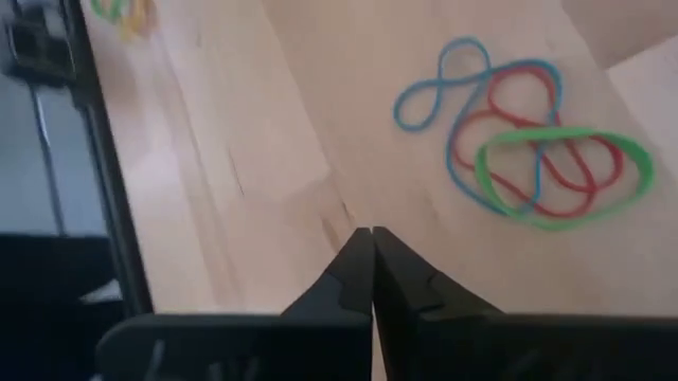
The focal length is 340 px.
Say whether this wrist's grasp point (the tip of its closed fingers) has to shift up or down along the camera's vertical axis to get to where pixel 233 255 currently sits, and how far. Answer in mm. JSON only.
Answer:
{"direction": "down", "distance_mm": 28}

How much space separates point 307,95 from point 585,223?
16.4 centimetres

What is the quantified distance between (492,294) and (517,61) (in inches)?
4.52

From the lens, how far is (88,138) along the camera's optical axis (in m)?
0.320

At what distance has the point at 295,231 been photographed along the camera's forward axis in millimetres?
219

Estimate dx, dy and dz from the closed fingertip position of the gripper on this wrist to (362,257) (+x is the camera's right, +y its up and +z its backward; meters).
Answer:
(-0.004, 0.002, 0.027)

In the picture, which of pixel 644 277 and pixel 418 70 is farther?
pixel 418 70

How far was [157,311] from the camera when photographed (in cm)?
27.1

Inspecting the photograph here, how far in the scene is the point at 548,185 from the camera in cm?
16.0

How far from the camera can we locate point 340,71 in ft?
0.691

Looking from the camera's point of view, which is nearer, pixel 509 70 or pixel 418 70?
pixel 509 70

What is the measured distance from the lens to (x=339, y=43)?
0.212 metres

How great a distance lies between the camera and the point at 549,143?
16.1 centimetres

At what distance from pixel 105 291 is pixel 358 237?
11.44 inches

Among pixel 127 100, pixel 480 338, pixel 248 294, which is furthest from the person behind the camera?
pixel 127 100

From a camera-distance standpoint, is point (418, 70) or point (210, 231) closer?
point (418, 70)

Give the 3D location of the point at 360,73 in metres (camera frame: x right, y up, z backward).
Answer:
(0.014, 0.069, -0.205)

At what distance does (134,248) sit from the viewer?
0.941 ft

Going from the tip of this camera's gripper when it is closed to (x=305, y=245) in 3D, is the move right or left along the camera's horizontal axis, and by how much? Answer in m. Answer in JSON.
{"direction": "left", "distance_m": 0.030}

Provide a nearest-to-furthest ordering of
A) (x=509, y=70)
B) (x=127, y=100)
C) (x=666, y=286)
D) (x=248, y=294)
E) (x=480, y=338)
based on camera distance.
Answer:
(x=480, y=338) → (x=666, y=286) → (x=509, y=70) → (x=248, y=294) → (x=127, y=100)

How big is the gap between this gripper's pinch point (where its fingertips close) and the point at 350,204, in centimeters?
9.4

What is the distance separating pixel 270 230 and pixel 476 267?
0.127m

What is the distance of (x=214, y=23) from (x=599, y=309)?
29.5cm

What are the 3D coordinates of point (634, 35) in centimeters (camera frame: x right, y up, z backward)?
(13.0, 6.7, -14.9)

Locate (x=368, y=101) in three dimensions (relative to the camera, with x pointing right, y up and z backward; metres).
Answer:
(0.018, 0.051, -0.202)

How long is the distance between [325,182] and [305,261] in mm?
51

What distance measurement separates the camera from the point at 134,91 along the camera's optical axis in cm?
29.8
